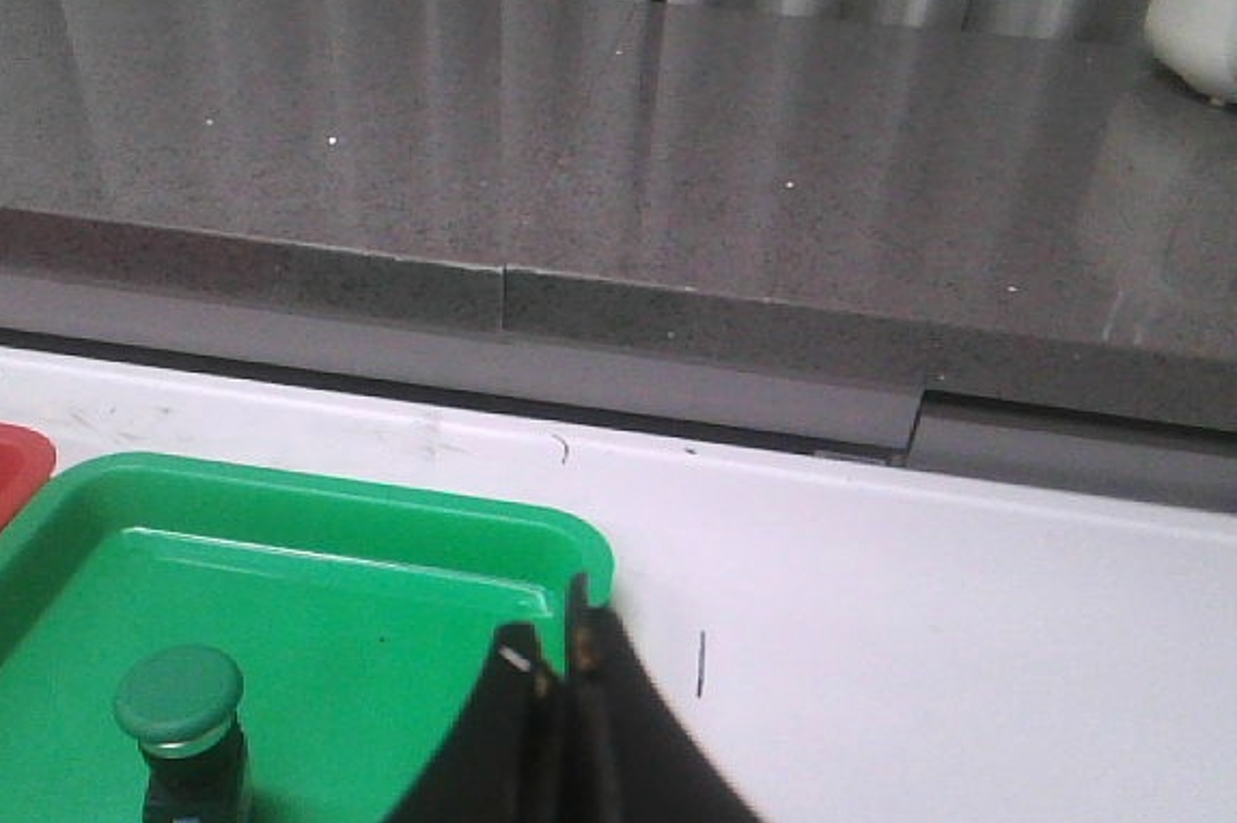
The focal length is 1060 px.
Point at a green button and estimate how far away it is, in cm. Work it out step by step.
Location: (175, 694)
Edge pixels: (117, 695), (240, 695)
Size in the image = 240 - 117 = 123 px
True size ≈ 3.6 cm
Distance = focal length * true size / size in the image = 1060 * 3.6 / 123 = 31.0 cm
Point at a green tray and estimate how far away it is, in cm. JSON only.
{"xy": [358, 597], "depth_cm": 47.3}
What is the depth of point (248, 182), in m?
0.627
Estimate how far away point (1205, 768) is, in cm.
42.3
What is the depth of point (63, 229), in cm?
58.1
